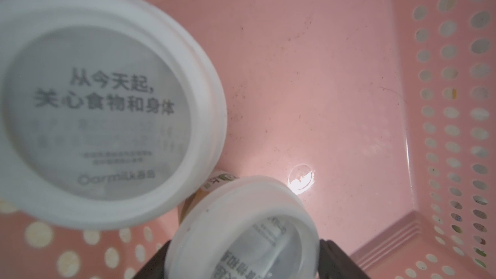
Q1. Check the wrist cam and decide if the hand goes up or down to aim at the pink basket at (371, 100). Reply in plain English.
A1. From the wrist cam's viewpoint, getting the tool on the pink basket means going up.

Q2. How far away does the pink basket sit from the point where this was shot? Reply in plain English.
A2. Seen from the camera, the pink basket lies at a depth of 162 mm.

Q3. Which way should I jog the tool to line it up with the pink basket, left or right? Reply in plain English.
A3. Compared with the jaws, the pink basket is off to the right.

